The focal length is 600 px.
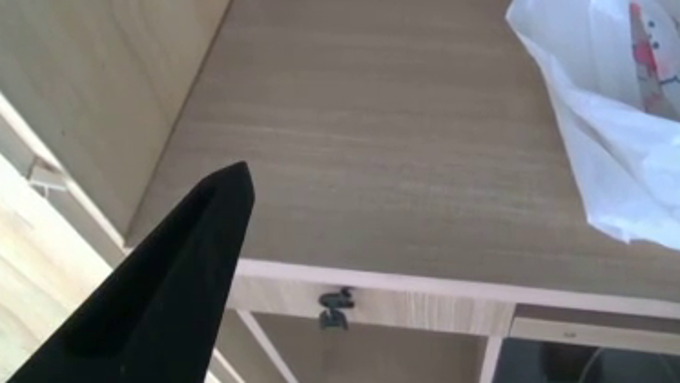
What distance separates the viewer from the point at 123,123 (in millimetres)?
482

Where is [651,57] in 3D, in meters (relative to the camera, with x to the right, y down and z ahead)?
(0.287, -0.124, 0.533)

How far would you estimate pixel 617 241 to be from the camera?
1.463 feet

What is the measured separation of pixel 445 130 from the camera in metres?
0.53

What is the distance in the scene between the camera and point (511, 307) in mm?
497

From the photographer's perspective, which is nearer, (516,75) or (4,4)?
(4,4)

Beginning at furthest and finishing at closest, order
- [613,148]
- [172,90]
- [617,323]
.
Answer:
[172,90] → [617,323] → [613,148]

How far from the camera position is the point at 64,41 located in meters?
0.41

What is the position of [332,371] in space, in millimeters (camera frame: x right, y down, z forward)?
(-10, 293, 1001)

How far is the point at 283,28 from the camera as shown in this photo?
0.62m

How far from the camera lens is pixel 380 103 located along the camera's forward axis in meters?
0.55

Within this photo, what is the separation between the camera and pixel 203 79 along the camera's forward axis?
591 millimetres

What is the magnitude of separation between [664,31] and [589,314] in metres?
0.28

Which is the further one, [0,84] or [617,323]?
[617,323]

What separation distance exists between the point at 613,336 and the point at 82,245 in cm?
43.8

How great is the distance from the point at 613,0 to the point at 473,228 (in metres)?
0.26

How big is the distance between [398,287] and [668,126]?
22.3 cm

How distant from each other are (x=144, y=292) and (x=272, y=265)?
376 mm

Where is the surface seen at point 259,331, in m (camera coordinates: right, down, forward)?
(-0.088, 0.157, 0.699)

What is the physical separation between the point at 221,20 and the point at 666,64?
43.2 centimetres

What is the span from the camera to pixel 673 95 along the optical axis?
0.52 meters

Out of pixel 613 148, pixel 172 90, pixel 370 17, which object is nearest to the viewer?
pixel 613 148

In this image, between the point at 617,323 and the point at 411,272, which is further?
the point at 617,323
